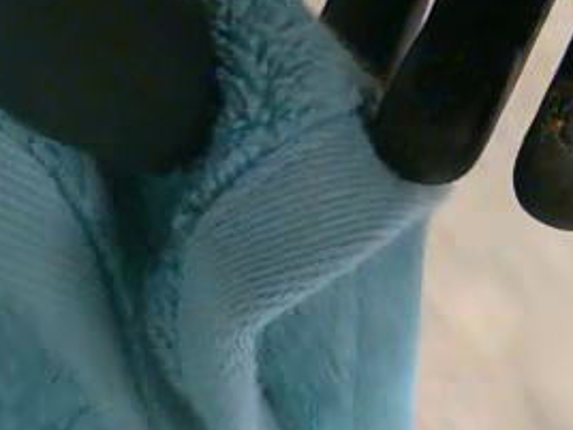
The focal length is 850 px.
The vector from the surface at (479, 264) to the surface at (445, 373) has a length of 7.7 cm.
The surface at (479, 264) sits 55.6 cm from the camera.
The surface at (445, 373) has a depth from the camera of 56.2 cm.
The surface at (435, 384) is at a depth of 56.4 cm.
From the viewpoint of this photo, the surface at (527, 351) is 54.2 cm away.
